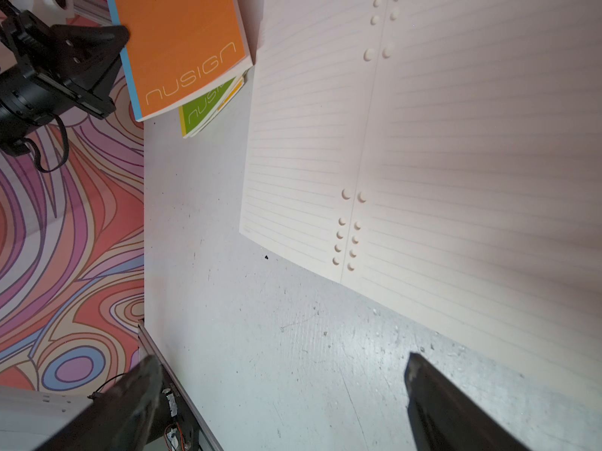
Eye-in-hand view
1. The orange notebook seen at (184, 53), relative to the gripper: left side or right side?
Left, as far as I can tell.
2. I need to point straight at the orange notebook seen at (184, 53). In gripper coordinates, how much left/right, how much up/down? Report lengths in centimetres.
Go 11.3 centimetres to the left and 12.1 centimetres up.
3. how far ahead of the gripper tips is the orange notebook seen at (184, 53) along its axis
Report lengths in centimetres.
It's 26.2 centimetres.
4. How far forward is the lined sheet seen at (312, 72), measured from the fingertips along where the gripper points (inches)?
I'd say 7.1 inches.
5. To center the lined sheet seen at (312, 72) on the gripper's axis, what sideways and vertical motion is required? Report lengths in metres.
In gripper coordinates, pointing the fingers straight at the lined sheet seen at (312, 72) calls for a shift of 0.021 metres to the right and 0.100 metres up.
